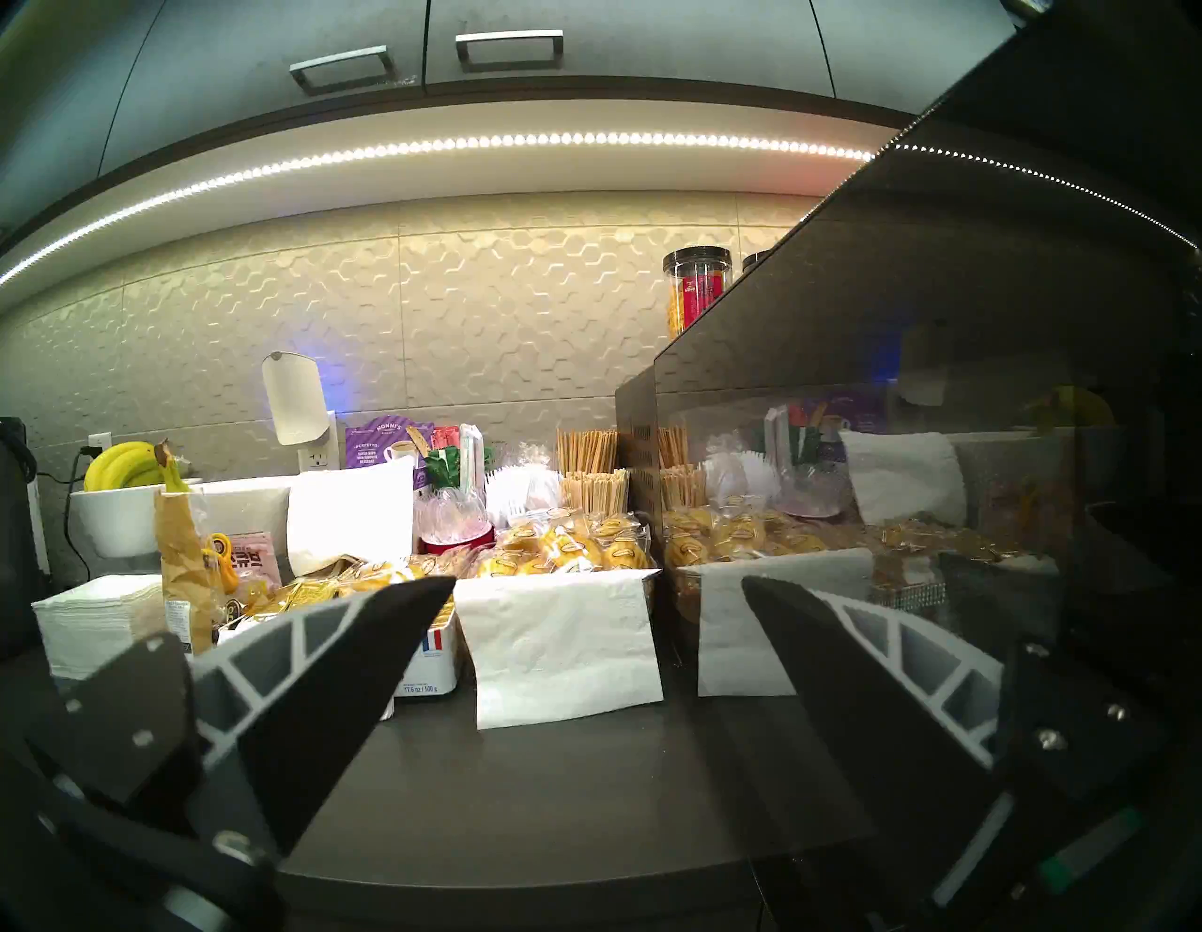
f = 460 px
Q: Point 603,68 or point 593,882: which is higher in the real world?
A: Point 603,68
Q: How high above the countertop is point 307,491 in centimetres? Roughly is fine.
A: 18cm
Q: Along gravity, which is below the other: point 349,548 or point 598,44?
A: Point 349,548
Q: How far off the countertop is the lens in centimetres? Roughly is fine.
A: 26cm
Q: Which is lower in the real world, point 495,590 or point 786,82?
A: Point 495,590
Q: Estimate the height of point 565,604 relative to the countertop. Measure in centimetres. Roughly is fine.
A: 9cm
